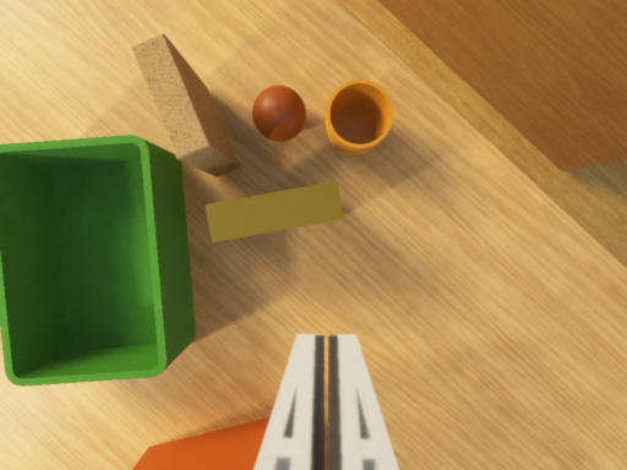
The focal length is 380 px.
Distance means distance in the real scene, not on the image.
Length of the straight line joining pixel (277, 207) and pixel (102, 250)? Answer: 17.4 centimeters
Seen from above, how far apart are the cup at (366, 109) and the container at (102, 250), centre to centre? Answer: 22.4 centimeters
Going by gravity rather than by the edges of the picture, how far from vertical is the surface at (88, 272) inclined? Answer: 90 degrees
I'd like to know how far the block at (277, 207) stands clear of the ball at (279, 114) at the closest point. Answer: 4.4 centimeters
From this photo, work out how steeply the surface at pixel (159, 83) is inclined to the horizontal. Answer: 0 degrees
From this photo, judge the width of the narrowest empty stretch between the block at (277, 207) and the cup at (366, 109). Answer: 2.9 centimeters
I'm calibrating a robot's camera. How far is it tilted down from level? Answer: 88 degrees
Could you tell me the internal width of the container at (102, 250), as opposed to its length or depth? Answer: 10.3 centimeters
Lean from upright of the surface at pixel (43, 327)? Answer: 0 degrees
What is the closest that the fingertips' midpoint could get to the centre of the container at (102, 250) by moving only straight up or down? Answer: 16.8 centimeters
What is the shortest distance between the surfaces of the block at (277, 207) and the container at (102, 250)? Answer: 3.9 centimeters
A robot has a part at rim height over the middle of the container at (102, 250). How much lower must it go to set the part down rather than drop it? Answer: 5.9 centimeters
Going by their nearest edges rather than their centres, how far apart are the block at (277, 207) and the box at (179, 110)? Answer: 2.9 centimeters
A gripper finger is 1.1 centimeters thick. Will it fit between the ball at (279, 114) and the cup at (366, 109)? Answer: yes
